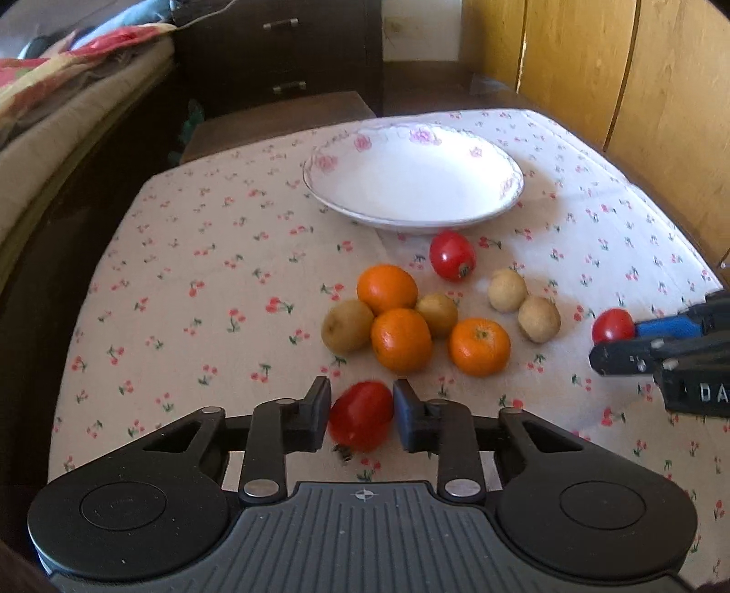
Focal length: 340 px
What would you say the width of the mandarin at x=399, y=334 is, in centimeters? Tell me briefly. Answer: Width-wise, the mandarin at x=399, y=334 comes in at 3.0 cm.
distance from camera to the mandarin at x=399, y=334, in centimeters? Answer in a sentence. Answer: The camera is separated from the mandarin at x=399, y=334 by 16.7 cm.
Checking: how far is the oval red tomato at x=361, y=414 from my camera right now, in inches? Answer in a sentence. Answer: Seen from the camera, the oval red tomato at x=361, y=414 lies at a depth of 5.7 in.
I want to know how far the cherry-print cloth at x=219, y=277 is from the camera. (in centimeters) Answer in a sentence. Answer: From the lens, the cherry-print cloth at x=219, y=277 is about 23.6 cm away.
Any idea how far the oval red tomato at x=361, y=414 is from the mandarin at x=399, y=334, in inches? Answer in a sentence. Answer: The real-world distance between the oval red tomato at x=361, y=414 and the mandarin at x=399, y=334 is approximately 1.7 in.
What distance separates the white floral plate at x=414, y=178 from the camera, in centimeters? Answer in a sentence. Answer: The distance between the lens and the white floral plate at x=414, y=178 is 29.9 cm.
